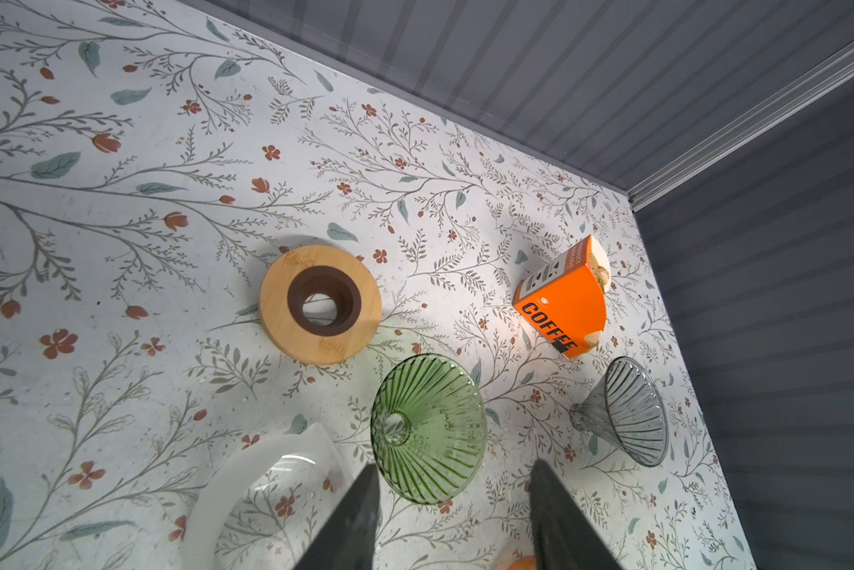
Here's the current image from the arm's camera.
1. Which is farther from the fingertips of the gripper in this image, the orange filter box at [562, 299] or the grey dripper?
grey dripper
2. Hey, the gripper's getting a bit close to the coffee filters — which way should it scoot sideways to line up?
right
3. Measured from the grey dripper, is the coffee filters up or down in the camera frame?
up
